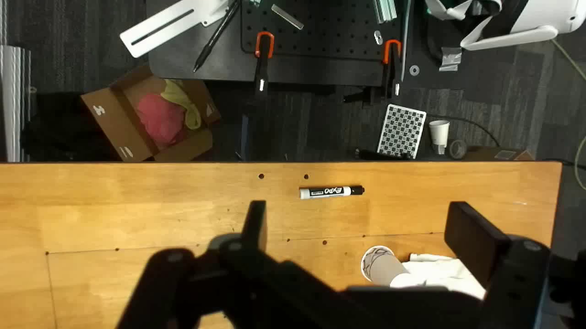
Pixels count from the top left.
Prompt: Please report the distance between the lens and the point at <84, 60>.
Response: 1299 millimetres

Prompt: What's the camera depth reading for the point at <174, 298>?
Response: 88 millimetres

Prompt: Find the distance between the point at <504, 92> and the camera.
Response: 1741 millimetres

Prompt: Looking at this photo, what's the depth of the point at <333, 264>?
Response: 634 millimetres

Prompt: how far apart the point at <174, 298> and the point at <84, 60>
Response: 1505 millimetres

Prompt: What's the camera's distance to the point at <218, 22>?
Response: 570 millimetres

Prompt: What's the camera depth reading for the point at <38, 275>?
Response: 540 millimetres

